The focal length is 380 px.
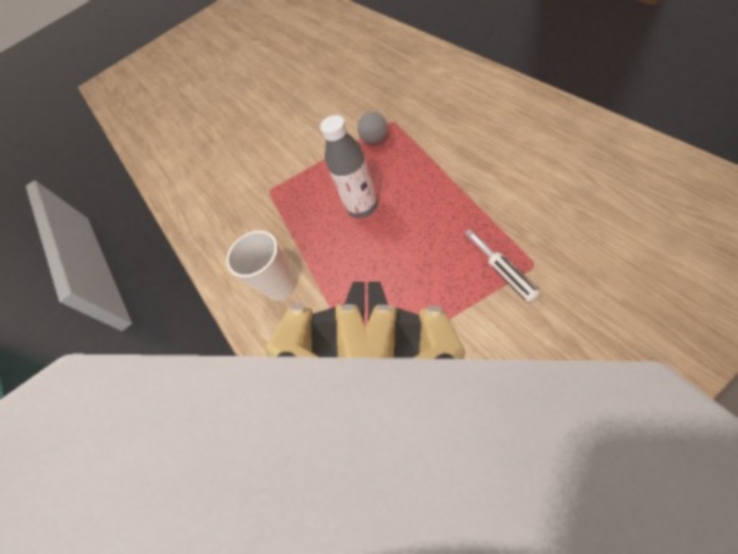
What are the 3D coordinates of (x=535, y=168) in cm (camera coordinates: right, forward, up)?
(24.6, 55.9, 16.1)

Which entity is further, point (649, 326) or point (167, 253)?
point (167, 253)

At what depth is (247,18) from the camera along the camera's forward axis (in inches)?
39.76

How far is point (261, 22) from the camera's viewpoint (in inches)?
38.55

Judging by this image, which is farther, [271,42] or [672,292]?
[271,42]

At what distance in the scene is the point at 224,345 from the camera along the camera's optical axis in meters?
1.361

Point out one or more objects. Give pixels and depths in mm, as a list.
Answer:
- bottle (348, 169): 498 mm
- ball (372, 127): 619 mm
- screwdriver (508, 270): 468 mm
- cup (254, 258): 528 mm

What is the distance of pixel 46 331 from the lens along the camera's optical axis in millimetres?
1590

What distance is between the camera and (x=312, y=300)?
1.752 ft

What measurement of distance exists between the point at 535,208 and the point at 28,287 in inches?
85.97

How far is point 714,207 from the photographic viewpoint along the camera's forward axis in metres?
0.469

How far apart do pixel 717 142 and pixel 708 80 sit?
0.333 meters

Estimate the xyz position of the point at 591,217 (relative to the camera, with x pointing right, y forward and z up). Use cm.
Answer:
(29.4, 50.0, 7.9)

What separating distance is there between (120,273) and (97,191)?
65.0cm

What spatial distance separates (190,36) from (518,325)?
3.708ft

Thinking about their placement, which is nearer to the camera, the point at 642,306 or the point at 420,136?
the point at 642,306

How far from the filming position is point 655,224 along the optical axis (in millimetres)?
476

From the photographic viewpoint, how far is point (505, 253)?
502 millimetres
